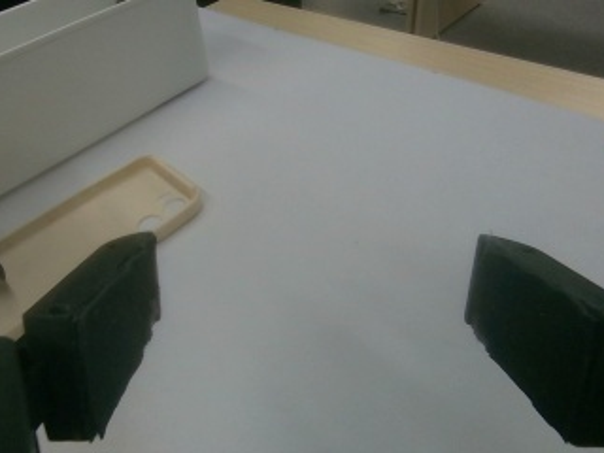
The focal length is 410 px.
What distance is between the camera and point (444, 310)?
21.6 centimetres

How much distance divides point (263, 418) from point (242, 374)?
0.023 meters

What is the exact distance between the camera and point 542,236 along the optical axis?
0.241 metres

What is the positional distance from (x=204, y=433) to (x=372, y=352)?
8.7 centimetres

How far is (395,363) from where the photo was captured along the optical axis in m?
0.199

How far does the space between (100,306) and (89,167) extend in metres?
0.297

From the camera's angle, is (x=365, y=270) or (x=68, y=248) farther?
(x=68, y=248)

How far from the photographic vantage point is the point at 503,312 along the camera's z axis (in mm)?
88

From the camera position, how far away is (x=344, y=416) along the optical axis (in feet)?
0.606

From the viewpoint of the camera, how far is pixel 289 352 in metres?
0.207

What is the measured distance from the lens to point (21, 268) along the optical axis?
256 mm

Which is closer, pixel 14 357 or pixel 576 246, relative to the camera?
pixel 14 357

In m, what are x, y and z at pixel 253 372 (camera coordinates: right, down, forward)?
(-0.024, 0.072, 0.200)

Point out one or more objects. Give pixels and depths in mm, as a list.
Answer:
- case (91, 231): 273 mm

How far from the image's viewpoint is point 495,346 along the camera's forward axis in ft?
0.297

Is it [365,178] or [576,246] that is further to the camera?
[365,178]

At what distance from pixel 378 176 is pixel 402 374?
139 mm

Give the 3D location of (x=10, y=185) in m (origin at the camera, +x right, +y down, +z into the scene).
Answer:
(-0.227, -0.032, 0.303)
